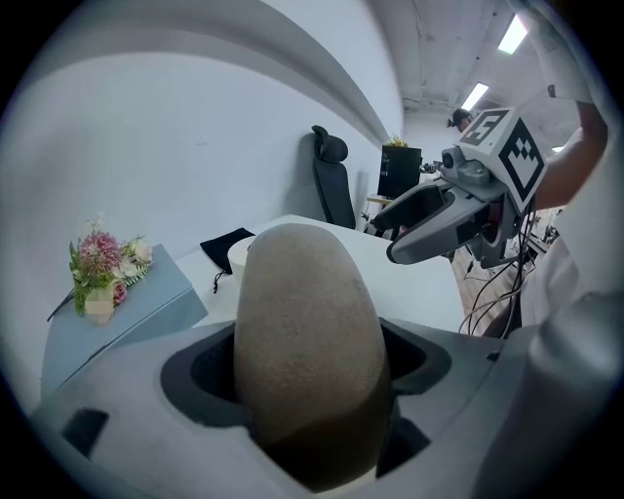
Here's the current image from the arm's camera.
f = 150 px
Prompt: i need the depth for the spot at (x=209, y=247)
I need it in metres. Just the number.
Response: 0.352

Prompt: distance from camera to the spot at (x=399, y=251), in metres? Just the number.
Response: 0.126

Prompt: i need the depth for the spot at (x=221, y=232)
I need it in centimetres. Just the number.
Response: 43.7

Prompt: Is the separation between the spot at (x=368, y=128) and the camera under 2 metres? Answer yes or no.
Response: Yes.

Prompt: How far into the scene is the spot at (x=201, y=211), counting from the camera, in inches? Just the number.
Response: 14.4

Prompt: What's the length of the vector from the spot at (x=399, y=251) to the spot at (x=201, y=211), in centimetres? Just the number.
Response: 48.7

